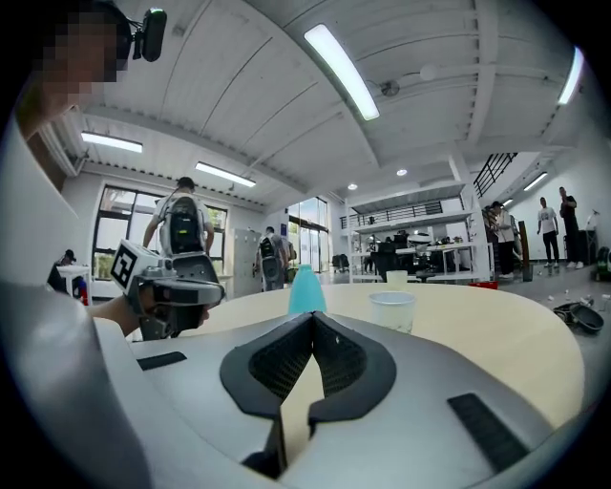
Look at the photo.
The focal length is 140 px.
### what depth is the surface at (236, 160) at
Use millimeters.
2217 mm.

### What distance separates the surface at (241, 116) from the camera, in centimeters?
149.6 cm.

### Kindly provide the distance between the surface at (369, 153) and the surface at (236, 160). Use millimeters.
2367 mm.

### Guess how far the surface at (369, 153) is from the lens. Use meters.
2.154 m.

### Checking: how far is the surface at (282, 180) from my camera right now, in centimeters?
307.4 cm.

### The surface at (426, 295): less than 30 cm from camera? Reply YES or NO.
NO.

